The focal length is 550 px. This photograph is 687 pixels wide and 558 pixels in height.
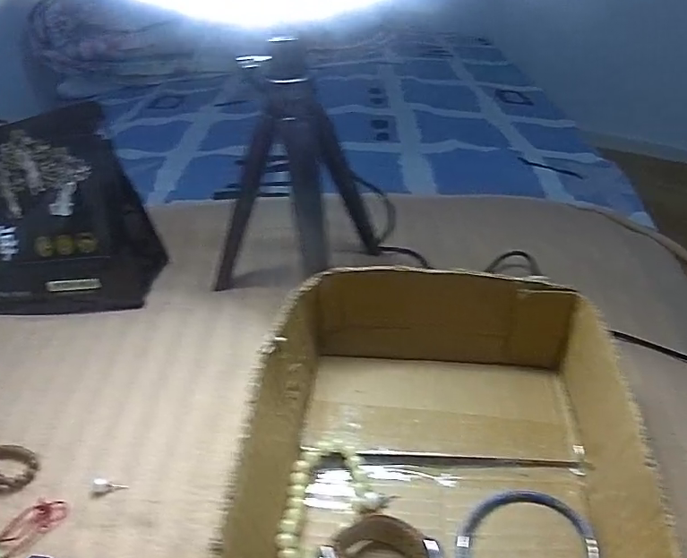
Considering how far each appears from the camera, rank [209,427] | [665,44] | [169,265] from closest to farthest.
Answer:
[209,427], [169,265], [665,44]

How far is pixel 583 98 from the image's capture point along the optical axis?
1546mm

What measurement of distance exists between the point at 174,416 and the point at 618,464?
25.3 cm

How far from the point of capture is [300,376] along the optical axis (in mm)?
305

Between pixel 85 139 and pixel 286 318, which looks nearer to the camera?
pixel 286 318

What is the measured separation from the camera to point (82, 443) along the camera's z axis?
0.297m

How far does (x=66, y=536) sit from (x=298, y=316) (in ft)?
0.585

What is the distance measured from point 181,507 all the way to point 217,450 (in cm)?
4.1

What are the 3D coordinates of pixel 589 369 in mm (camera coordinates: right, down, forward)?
(140, 44, 286)

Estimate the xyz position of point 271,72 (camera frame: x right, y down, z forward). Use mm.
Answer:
(-38, -124, 312)

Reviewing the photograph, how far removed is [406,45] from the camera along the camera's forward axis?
1221 millimetres

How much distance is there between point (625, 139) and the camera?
5.250ft

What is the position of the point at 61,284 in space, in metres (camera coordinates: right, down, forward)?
(-0.221, -0.004, 0.399)

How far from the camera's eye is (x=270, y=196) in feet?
1.880

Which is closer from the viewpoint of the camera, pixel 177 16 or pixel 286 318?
pixel 286 318

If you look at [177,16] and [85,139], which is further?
[177,16]

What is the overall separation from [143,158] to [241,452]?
0.581m

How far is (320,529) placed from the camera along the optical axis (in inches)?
9.68

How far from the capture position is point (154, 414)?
1.039 feet

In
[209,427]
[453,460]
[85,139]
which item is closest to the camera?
[453,460]

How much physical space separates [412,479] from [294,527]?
67 mm

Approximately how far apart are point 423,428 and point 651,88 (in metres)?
1.684

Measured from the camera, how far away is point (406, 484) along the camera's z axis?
267 mm
